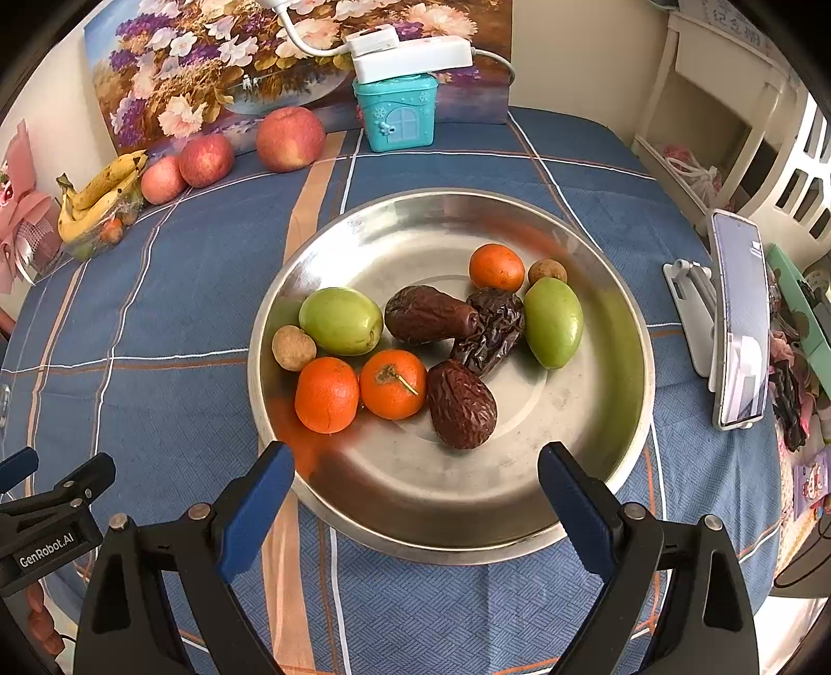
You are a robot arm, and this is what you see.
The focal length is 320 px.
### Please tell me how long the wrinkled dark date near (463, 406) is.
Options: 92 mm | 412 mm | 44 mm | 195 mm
44 mm

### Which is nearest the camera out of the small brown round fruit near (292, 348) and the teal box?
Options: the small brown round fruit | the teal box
the small brown round fruit

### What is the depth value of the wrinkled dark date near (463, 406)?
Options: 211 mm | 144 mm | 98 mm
144 mm

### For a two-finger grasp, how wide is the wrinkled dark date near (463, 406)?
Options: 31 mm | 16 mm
31 mm

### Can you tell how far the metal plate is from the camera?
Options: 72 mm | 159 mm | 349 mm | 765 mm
159 mm

